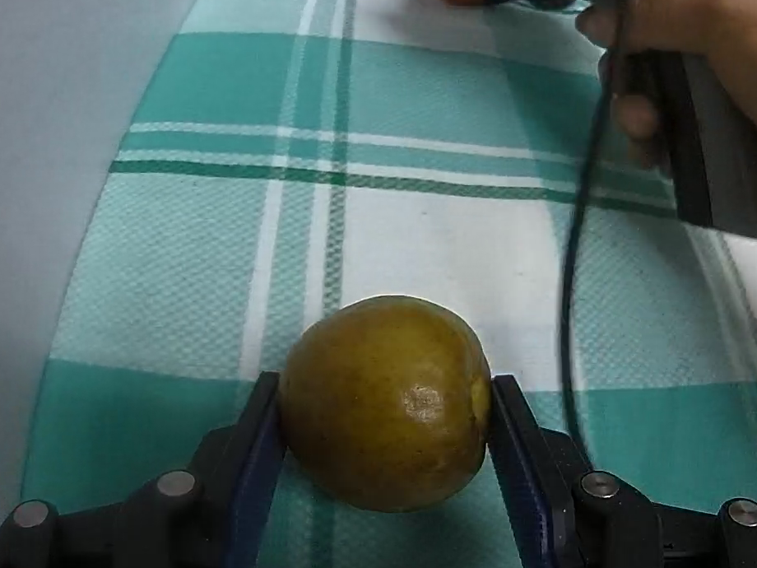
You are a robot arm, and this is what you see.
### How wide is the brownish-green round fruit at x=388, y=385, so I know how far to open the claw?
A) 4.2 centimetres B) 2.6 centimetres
A)

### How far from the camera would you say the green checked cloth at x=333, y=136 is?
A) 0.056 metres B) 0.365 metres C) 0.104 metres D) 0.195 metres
D)

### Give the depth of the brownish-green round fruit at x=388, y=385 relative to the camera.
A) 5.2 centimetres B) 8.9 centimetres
B)

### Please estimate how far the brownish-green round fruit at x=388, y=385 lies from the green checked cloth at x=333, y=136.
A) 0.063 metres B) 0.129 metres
B)

